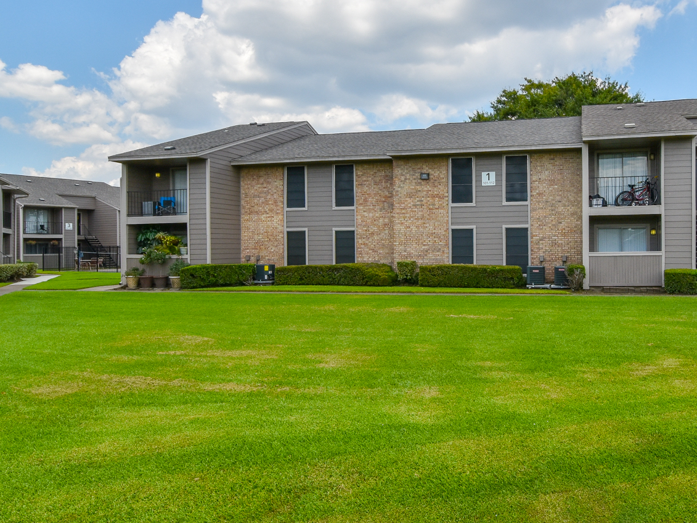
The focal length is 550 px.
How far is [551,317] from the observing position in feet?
38.9

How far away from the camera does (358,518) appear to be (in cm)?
385

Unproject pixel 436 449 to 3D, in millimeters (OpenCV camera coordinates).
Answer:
(801, 1620, 4739)

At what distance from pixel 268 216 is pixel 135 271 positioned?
564cm

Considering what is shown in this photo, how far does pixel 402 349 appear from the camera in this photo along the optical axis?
8.96m

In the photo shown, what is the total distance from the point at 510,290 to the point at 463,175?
5.12 m

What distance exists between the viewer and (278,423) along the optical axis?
220 inches

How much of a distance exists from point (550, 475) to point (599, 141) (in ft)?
56.9

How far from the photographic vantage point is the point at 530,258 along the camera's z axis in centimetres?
2029

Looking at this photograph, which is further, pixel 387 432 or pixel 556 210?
pixel 556 210

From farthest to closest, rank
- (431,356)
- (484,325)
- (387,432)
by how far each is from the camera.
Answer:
1. (484,325)
2. (431,356)
3. (387,432)

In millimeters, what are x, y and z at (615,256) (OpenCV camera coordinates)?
(9490, -157, 18043)

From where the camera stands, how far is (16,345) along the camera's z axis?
33.0ft

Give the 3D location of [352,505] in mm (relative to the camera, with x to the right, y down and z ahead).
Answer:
(73, 1726, 4009)

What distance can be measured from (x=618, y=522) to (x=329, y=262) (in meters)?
20.3

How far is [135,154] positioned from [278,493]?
23284 millimetres

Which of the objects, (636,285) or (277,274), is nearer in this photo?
(636,285)

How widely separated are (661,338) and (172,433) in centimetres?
796

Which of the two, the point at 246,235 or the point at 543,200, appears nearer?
the point at 543,200

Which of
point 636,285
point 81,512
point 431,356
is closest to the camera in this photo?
point 81,512

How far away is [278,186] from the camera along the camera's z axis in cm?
2471

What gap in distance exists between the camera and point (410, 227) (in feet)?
72.3

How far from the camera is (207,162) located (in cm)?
2382
